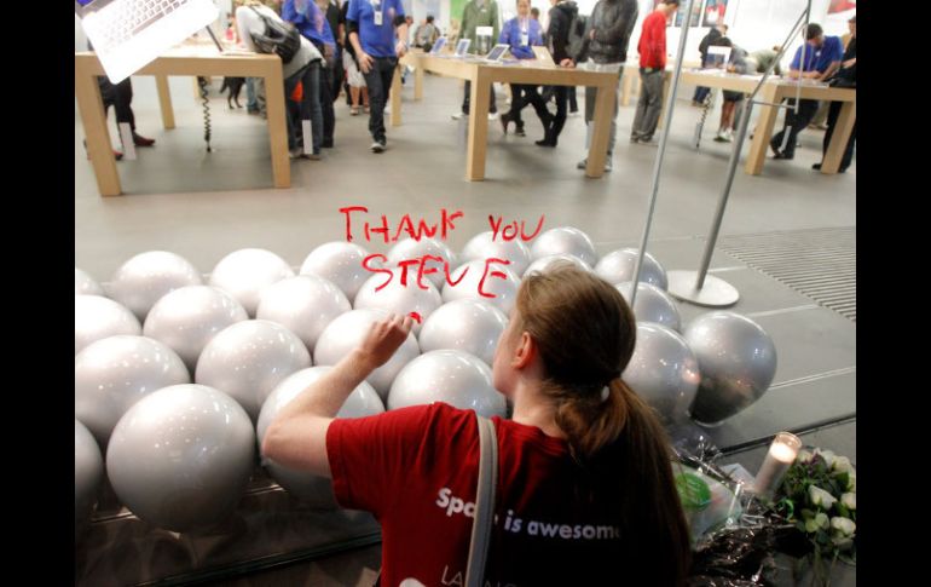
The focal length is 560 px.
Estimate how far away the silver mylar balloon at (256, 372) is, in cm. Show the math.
Endpoints: (219, 390), (284, 326)
Physical size ≈ 24.1 cm
Size in pixels = √((284 − 219)² + (390 − 326)²) = 91 px
Depth = focal length × physical size ÷ size in pixels = 560 × 24.1 ÷ 91 = 148.3 cm
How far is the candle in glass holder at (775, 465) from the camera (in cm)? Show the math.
Endpoints: (791, 433), (761, 497)
Physical size ≈ 18.2 cm
Size in pixels = √((791 − 761)² + (497 − 433)²) = 71 px
Depth = focal length × physical size ÷ size in pixels = 560 × 18.2 ÷ 71 = 143.5 cm
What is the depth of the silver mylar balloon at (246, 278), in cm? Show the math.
Endpoints: (274, 253), (233, 298)
Physical size ≈ 21.8 cm
Size in pixels = √((274 − 233)² + (298 − 253)²) = 61 px
Depth = focal length × physical size ÷ size in pixels = 560 × 21.8 ÷ 61 = 200.1 cm
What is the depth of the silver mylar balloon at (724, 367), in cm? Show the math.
Endpoints: (718, 310), (718, 423)
Physical size ≈ 35.7 cm
Size in pixels = 423 − 310 = 113 px
Depth = focal length × physical size ÷ size in pixels = 560 × 35.7 ÷ 113 = 176.9 cm
